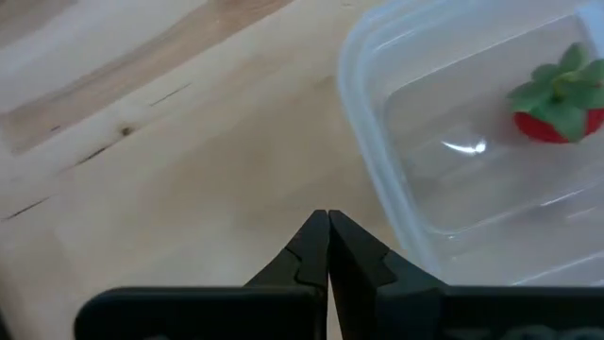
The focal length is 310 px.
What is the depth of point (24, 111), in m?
0.17
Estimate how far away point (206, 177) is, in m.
0.16
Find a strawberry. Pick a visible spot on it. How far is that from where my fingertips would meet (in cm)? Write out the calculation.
Where the fingertips would meet: pixel (332, 226), depth ≈ 11.0 cm
Strawberry: pixel (559, 100), depth ≈ 13.6 cm
Forward = object depth - fingertip depth = 13.6 - 11.0 = 2.6 cm
Right of the fingertips ≈ 10.5 cm
Down from the fingertips ≈ -5.1 cm
Straight-line distance = √(forward² + right² + down²) = √(2.6² + 10.5² + (-5.1)²) = 12.0 cm
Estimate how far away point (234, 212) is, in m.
0.16
